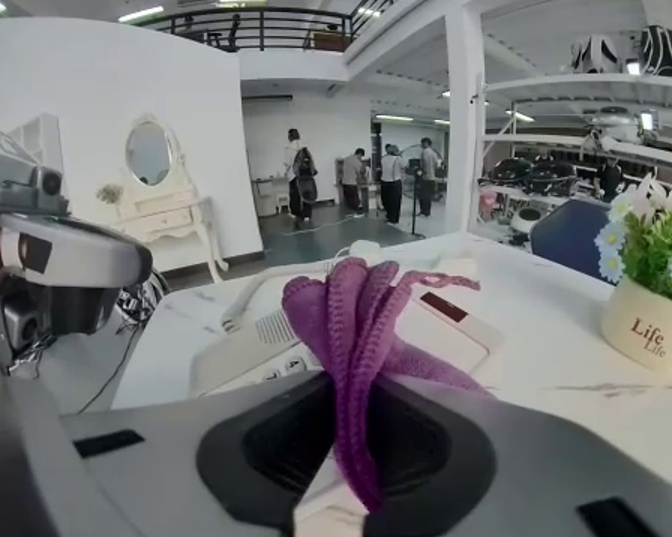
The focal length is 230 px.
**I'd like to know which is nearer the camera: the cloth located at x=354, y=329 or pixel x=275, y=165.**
The cloth located at x=354, y=329.

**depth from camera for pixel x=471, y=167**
1.69 m.

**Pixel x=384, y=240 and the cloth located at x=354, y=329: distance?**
2.95 m.

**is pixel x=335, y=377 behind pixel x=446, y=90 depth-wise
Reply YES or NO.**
NO.

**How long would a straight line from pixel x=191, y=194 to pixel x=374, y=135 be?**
4.45 m.

